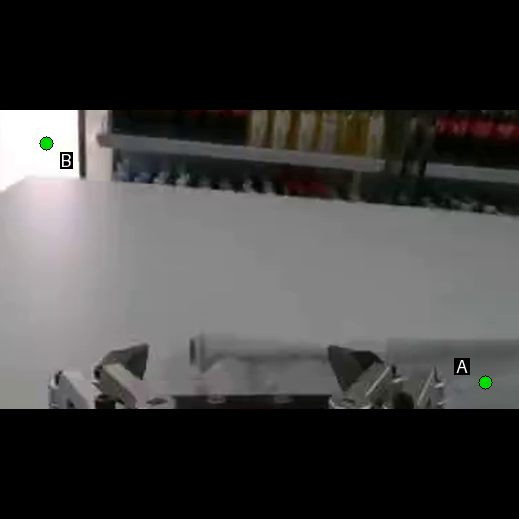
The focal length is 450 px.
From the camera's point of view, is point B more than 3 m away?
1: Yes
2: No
2: No
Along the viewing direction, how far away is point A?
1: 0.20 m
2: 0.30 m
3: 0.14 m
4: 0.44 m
2: 0.30 m
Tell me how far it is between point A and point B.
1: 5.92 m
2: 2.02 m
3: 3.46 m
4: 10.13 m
2: 2.02 m
